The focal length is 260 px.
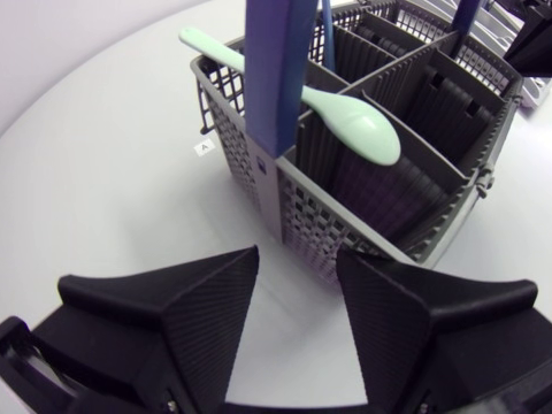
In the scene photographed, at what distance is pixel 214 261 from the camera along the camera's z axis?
0.266 feet

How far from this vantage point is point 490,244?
0.187 metres

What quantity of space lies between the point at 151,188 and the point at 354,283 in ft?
0.677

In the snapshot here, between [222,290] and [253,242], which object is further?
[253,242]

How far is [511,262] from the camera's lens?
0.581 feet

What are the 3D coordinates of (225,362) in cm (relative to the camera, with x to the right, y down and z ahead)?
(-1.8, 5.4, 7.8)

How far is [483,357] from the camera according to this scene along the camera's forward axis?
28 millimetres

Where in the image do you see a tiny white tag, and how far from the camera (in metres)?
(204, 147), 0.241 metres

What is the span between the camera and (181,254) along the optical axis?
0.654ft

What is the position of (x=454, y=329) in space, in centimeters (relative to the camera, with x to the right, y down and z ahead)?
(3.1, 2.3, 3.5)

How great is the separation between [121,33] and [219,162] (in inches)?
16.51

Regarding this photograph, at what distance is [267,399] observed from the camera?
0.496 feet

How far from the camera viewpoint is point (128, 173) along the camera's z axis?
0.234 metres

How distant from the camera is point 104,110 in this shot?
277 millimetres

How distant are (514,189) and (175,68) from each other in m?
0.462

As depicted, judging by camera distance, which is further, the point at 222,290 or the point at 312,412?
the point at 312,412

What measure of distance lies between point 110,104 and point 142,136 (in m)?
0.101

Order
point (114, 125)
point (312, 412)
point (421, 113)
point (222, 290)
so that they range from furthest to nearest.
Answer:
1. point (114, 125)
2. point (421, 113)
3. point (312, 412)
4. point (222, 290)
